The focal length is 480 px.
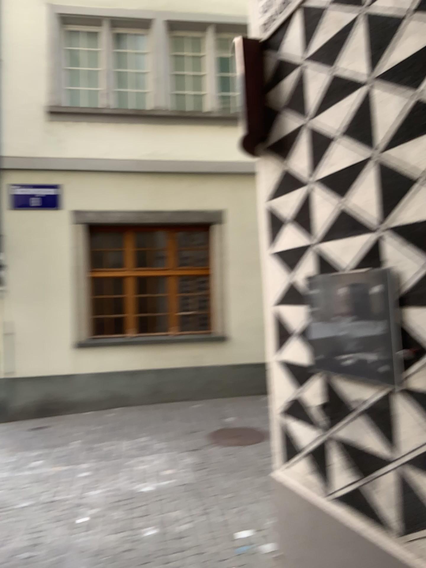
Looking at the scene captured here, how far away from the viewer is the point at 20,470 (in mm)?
4855

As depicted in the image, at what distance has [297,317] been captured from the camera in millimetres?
2133

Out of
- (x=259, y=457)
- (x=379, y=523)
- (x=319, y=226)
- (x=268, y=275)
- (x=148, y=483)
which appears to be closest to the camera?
(x=379, y=523)

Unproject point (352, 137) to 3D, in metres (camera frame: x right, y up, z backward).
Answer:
(0.51, 0.53, -1.76)

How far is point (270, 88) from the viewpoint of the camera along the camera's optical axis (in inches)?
92.1

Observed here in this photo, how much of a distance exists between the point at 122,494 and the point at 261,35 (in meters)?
3.67

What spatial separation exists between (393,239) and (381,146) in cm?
32

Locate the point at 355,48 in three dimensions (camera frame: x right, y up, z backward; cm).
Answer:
(51, 85, -174)

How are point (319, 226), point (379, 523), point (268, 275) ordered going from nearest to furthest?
point (379, 523) < point (319, 226) < point (268, 275)

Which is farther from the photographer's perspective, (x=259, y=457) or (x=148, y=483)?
(x=259, y=457)

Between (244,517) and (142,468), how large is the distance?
154 centimetres

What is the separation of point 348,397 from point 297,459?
1.75 feet

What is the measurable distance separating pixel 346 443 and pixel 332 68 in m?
1.45

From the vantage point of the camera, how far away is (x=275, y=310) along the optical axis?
2297 millimetres

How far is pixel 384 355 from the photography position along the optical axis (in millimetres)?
1631

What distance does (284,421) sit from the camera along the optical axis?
2.24 metres

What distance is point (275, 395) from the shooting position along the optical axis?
229 cm

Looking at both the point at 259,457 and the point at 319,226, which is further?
the point at 259,457

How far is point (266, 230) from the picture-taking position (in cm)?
235

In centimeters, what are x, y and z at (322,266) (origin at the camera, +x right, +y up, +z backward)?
(44, 7, -197)

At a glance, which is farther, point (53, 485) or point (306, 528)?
point (53, 485)

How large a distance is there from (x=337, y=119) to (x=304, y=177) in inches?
11.7

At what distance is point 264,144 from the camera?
7.84 ft
